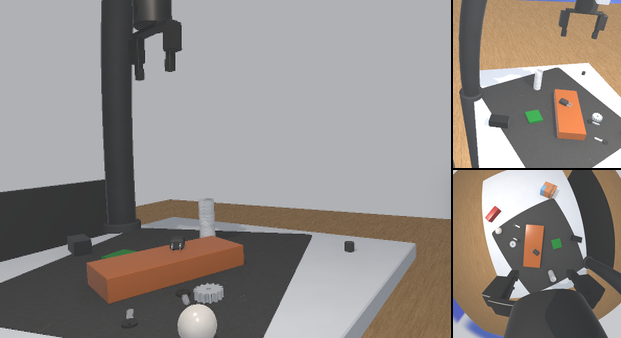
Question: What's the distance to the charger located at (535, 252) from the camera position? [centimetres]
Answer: ~38.4 cm

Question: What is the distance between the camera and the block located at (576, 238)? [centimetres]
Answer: ~39.3 cm

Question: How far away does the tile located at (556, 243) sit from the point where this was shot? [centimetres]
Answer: ~41.7 cm

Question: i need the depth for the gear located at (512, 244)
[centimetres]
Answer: ~41.4 cm

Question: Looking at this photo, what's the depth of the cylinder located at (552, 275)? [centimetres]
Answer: ~38.5 cm

